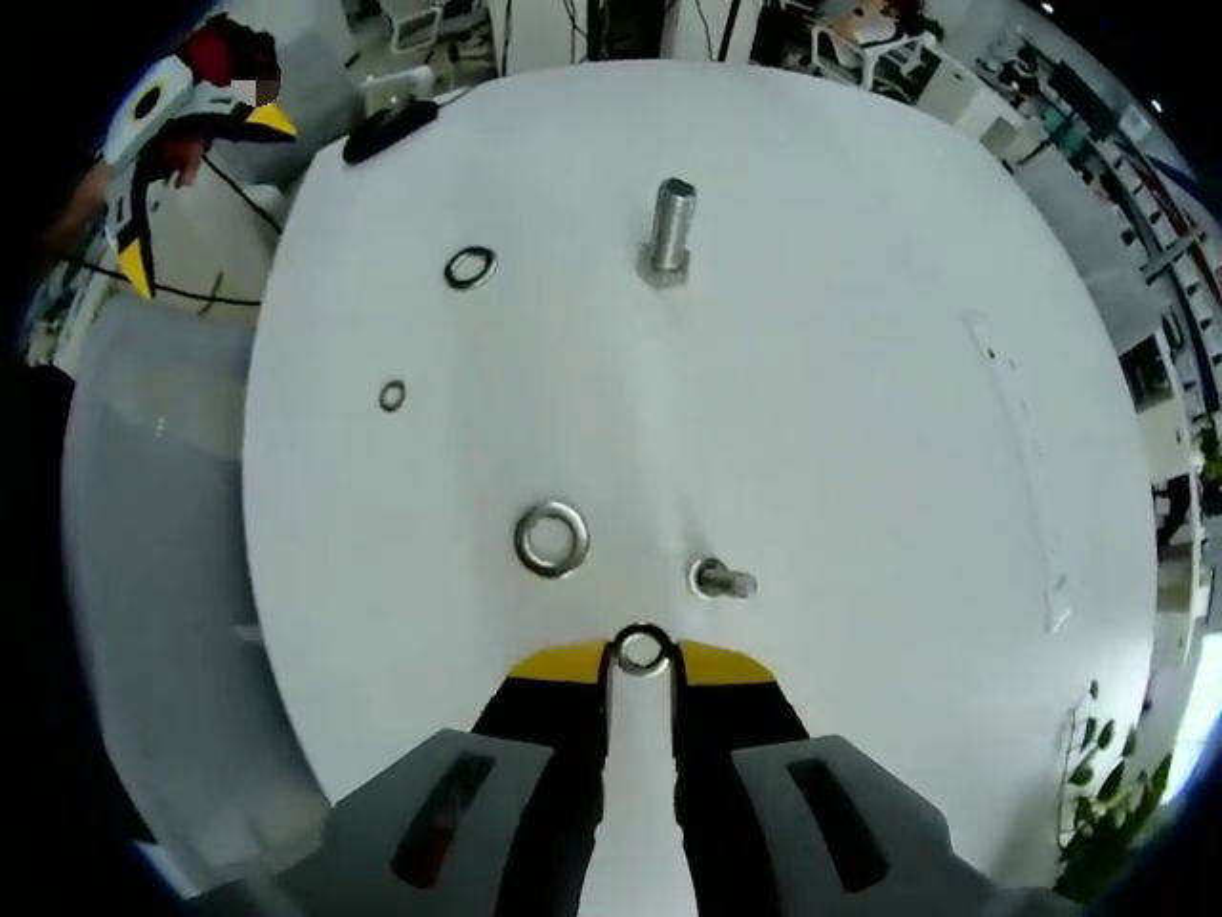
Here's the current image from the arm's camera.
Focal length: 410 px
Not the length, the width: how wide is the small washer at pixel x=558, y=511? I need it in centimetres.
3.5
